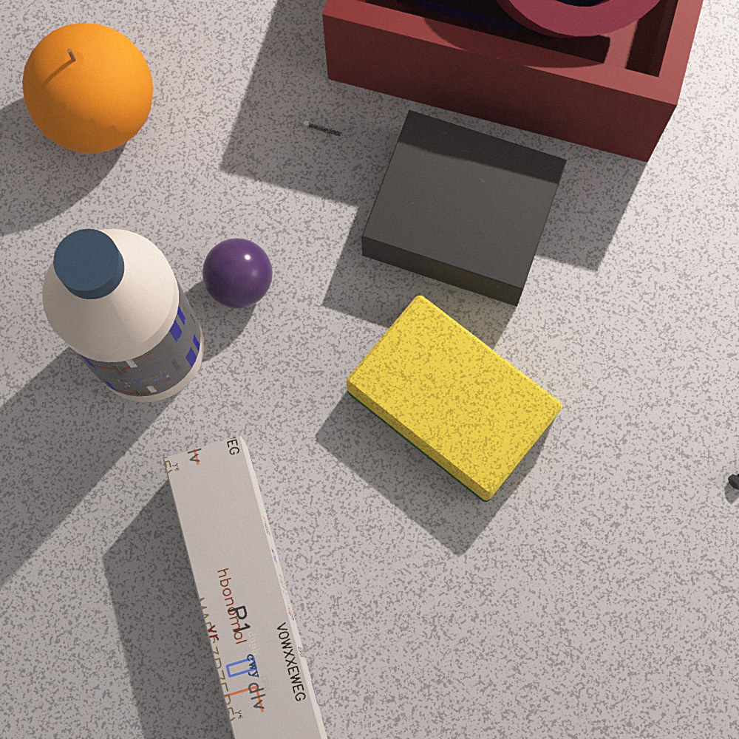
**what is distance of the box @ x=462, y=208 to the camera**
68.6 centimetres

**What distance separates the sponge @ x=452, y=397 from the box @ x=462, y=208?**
10.9 centimetres

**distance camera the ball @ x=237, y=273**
67.1 centimetres

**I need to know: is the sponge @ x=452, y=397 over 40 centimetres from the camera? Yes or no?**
yes

